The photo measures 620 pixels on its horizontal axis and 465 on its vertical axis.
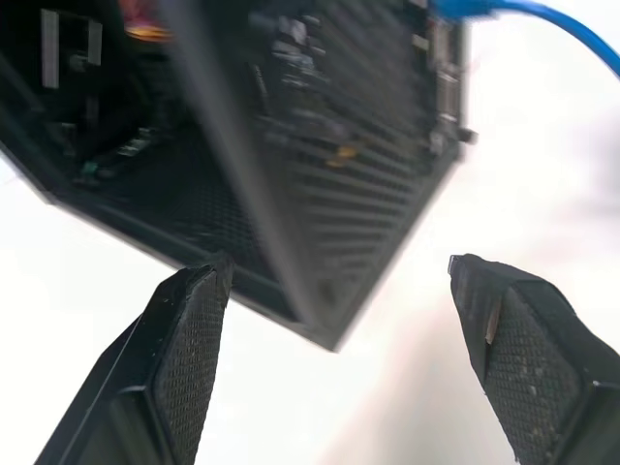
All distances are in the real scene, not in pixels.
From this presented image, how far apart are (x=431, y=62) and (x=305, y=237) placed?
12.9 cm

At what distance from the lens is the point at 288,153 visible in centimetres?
13.5

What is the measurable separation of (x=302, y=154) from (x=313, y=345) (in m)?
0.118

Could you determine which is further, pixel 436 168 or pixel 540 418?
pixel 436 168

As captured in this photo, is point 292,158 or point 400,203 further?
point 400,203

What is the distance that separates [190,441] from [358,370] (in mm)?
136

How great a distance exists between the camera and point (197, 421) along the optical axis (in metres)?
0.076

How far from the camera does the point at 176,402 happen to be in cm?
6.6

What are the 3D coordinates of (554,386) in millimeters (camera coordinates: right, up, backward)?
(40, -25, -62)

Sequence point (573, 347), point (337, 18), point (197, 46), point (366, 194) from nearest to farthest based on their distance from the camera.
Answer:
point (573, 347)
point (197, 46)
point (337, 18)
point (366, 194)

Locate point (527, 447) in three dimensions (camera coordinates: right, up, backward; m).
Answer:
(0.039, -0.039, -0.069)

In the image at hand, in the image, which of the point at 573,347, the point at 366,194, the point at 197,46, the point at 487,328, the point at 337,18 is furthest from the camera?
the point at 366,194

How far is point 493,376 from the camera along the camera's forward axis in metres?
0.079

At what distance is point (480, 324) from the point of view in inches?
3.31

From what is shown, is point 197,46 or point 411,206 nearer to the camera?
point 197,46

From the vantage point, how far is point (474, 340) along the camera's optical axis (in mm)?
87

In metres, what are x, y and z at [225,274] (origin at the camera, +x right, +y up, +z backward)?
(-0.023, -0.011, -0.101)

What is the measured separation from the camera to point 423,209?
0.872 feet

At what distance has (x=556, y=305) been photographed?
0.069 m

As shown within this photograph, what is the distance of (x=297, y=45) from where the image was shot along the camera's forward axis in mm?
125

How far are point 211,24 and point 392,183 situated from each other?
0.137m

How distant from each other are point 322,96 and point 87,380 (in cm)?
11.8
